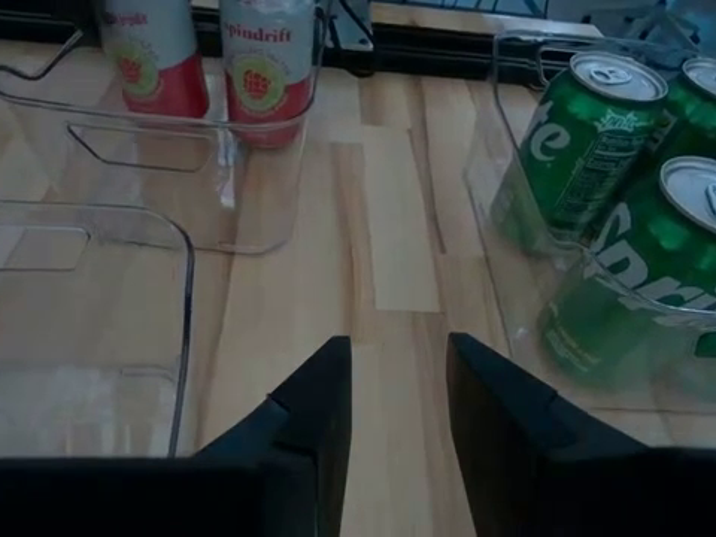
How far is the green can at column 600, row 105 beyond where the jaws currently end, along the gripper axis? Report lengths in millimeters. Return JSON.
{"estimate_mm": 179}
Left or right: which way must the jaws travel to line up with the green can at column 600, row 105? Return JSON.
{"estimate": "right"}
